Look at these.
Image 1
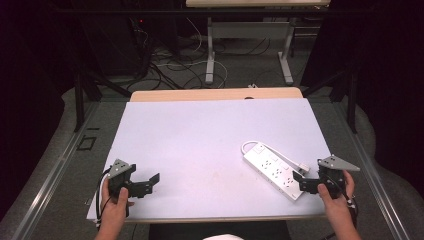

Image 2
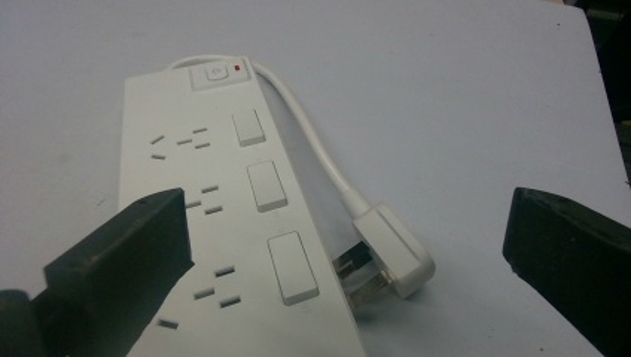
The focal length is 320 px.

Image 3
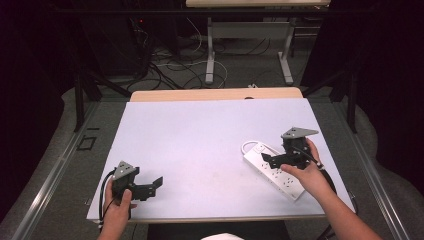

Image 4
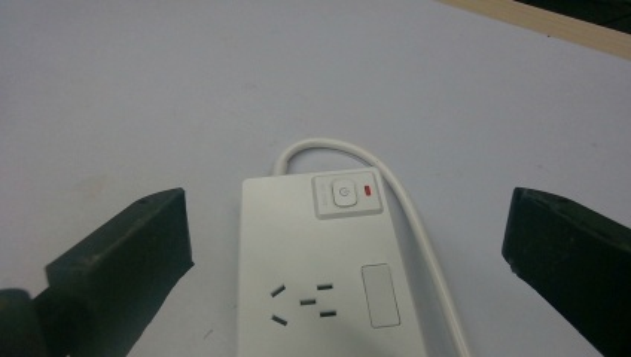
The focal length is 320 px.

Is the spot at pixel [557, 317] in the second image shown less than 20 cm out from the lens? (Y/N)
Y

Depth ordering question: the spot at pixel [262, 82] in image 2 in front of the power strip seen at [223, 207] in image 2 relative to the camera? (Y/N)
N

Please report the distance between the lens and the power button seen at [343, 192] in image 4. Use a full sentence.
The range from the camera to the power button seen at [343, 192] in image 4 is 18.7 cm.

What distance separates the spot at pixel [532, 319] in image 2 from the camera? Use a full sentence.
The spot at pixel [532, 319] in image 2 is at a depth of 14.2 cm.

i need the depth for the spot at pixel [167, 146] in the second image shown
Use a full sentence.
The estimated depth of the spot at pixel [167, 146] in the second image shown from the camera is 17.6 cm.

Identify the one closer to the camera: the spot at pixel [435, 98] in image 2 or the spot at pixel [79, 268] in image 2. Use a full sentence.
Between the spot at pixel [435, 98] in image 2 and the spot at pixel [79, 268] in image 2, the one more in the foreground is the spot at pixel [79, 268] in image 2.

